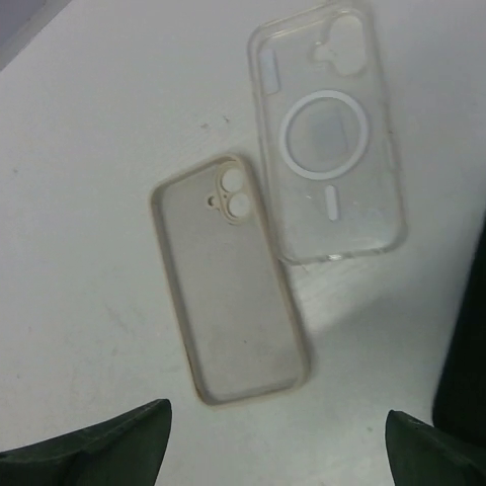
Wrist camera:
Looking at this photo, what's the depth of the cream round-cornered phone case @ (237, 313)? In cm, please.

Close to 25.0 cm.

